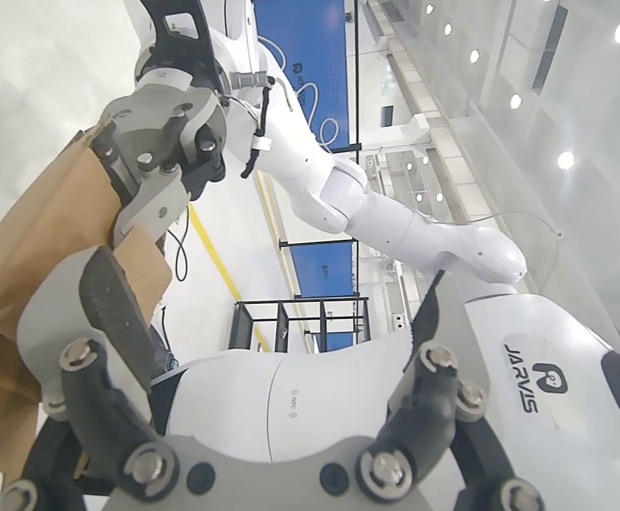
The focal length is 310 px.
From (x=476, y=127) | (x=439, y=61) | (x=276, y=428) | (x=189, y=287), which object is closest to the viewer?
(x=276, y=428)

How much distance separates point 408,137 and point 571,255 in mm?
3316

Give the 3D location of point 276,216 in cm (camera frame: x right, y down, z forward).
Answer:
(-43.6, -51.2, 412.1)

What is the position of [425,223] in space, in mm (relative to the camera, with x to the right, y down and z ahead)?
(193, -53, 550)

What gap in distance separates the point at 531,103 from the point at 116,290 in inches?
218.53

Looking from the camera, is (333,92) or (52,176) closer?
(52,176)

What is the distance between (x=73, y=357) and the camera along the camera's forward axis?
68 mm

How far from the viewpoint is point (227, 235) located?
2.536m

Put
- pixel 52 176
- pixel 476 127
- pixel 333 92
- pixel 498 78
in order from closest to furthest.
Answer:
pixel 52 176 < pixel 333 92 < pixel 498 78 < pixel 476 127

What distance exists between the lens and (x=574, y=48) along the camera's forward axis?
3621mm

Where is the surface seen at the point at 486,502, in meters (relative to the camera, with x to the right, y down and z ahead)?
(0.036, 0.049, 0.063)

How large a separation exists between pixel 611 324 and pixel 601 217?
1.170m

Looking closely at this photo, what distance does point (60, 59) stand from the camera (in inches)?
12.79

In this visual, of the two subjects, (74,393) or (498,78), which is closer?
(74,393)

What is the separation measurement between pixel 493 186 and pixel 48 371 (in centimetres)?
586.2

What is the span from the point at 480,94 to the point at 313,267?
12.538 feet

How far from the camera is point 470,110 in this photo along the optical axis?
5.336 metres

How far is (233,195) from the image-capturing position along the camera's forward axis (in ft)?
8.985

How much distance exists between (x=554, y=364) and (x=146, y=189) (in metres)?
0.413

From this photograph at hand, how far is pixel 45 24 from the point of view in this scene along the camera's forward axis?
0.301 metres

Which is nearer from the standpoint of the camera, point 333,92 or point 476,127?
point 333,92

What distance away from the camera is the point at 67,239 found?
4.21 inches

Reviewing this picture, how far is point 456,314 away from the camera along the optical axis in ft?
0.338
